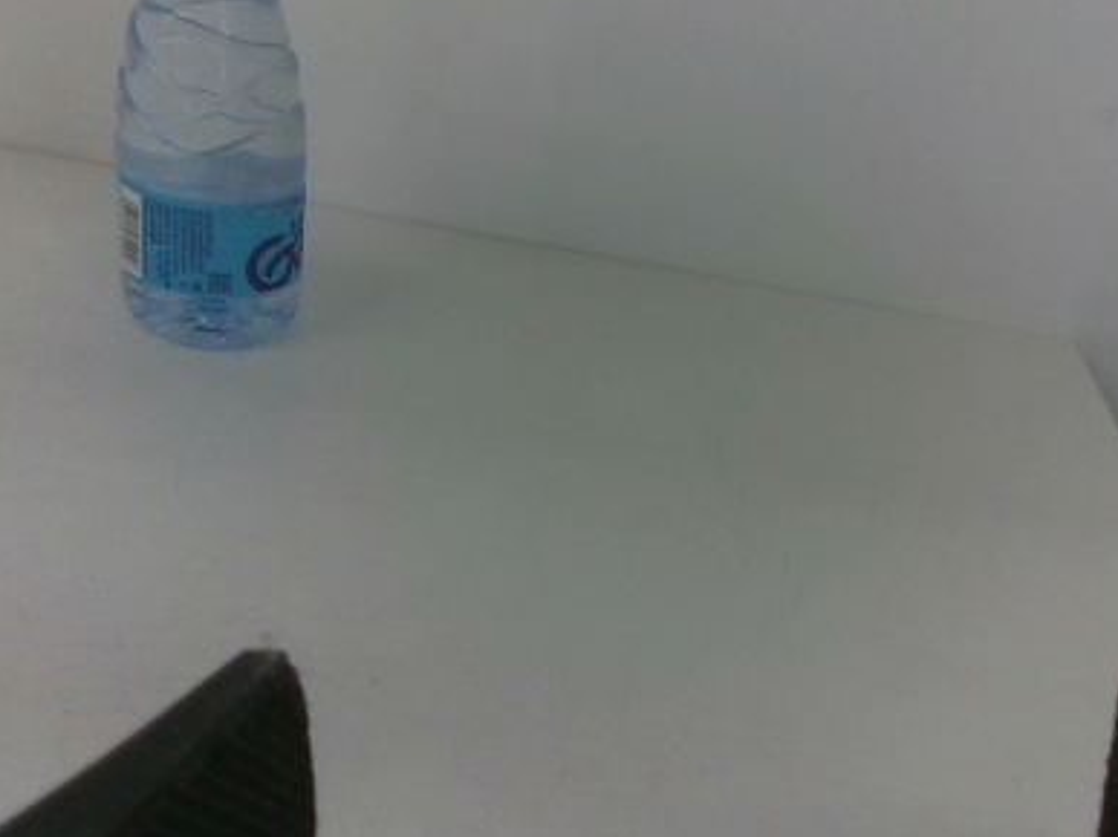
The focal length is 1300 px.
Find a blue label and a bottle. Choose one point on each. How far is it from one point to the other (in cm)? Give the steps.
Blue label: at (200, 246), depth ≈ 48.2 cm
Bottle: at (209, 99), depth ≈ 45.8 cm
Difference across the image ≈ 5.0 cm
Depth difference = 48.2 - 45.8 = 2.4 cm
Total distance = √(difference across the image² + depth difference²) = √(5.0² + 2.4²) = 5.5 cm
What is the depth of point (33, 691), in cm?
33.4
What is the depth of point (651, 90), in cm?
61.4
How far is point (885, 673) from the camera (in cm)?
40.9
